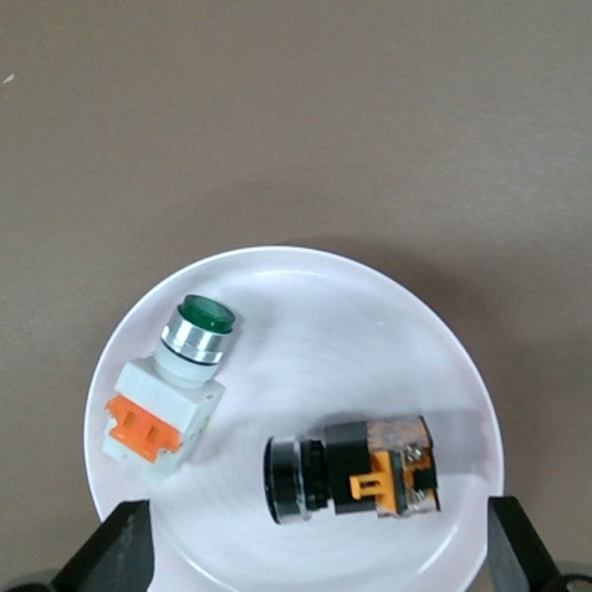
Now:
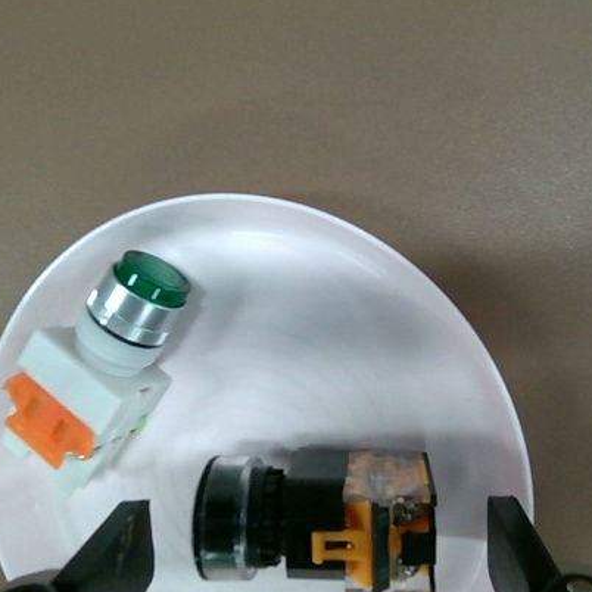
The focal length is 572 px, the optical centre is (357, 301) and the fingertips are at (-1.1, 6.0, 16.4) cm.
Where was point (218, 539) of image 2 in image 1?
[286, 491]
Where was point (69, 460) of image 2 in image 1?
[161, 455]
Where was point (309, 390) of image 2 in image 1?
[331, 382]
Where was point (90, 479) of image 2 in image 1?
[175, 468]
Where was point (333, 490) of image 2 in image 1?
[360, 447]
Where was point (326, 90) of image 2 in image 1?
[316, 161]
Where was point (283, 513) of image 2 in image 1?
[327, 468]
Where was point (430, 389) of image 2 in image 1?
[420, 371]
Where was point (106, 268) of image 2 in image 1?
[172, 310]
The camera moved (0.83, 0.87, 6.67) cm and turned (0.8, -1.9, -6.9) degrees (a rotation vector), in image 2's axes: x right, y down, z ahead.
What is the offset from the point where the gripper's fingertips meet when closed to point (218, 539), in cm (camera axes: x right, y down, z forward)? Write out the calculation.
In image 1: (286, 491)
Lens distortion: small
With the camera's turn undone = (286, 491) rotated by (-0.8, 1.9, 6.9) degrees = (282, 490)
Parallax in x = 282 - 218 = 64 px
Pixels from centre = 282 - 357 = -75 px
Depth = (focal length · move right - pixels from centre · move ahead) / parallax = (572 · 0.83 - (-75) · 6.67) / 64 = (474.76 - (-500.25)) / 64 = 975.01 / 64 = 15.2 cm
Right of the camera = (x - centre x) · depth / focal length = (218 - 357) · 15.2 / 572 = -3.7 cm
Down from the camera = (y - centre y) · depth / focal length = (539 - 301) · 15.2 / 572 = 6.3 cm
From the fingertips = (right, down, depth) - fingertips = (-3.7, 6.3, 15.2) - (-1.1, 6.0, 16.4) = (-2.6, 0.3, -1.2) cm
Between the fingers? maybe
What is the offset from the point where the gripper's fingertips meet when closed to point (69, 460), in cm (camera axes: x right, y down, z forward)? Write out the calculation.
In image 1: (161, 455)
Lens distortion: small
With the camera's turn undone = (161, 455) rotated by (-0.8, 1.9, 6.9) degrees = (164, 438)
Parallax in x = 164 - 69 = 95 px
Pixels from centre = 164 - 357 = -193 px
Depth = (focal length · move right - pixels from centre · move ahead) / parallax = (572 · 0.83 - (-193) · 6.67) / 95 = (474.76 - (-1287.31)) / 95 = 1762.07 / 95 = 18.5 cm
Right of the camera = (x - centre x) · depth / focal length = (69 - 357) · 18.5 / 572 = -9.3 cm
Down from the camera = (y - centre y) · depth / focal length = (460 - 301) · 18.5 / 572 = 5.1 cm
From the fingertips = (right, down, depth) - fingertips = (-9.3, 5.1, 18.5) - (-1.1, 6.0, 16.4) = (-8.2, -0.9, 2.1) cm
Between the fingers? no
